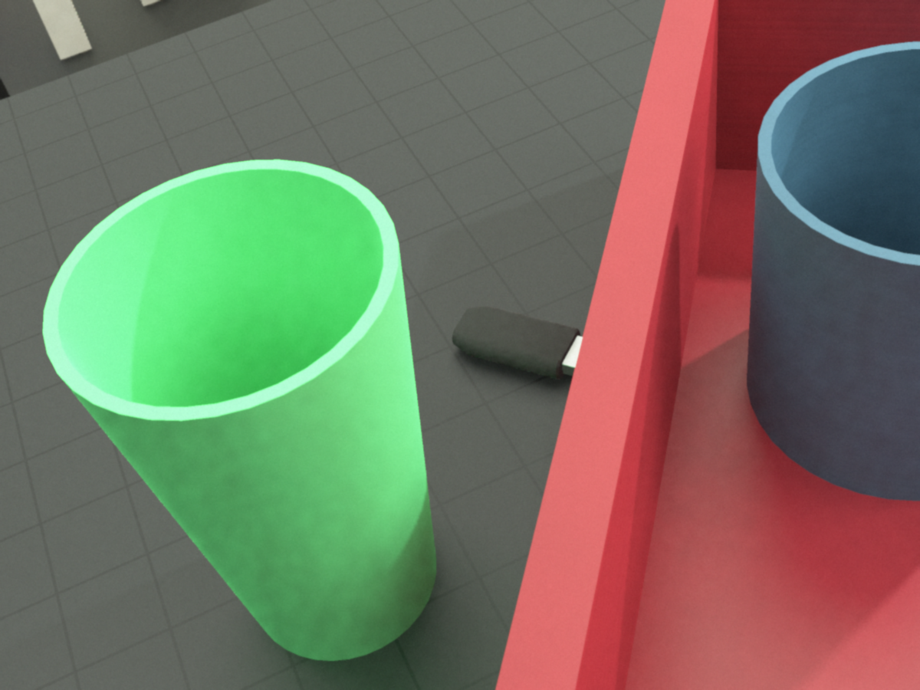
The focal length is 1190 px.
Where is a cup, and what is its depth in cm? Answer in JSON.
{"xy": [290, 451], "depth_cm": 22.7}
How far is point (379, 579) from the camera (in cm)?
27.9
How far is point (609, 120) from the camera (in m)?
0.43
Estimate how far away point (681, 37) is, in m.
0.33
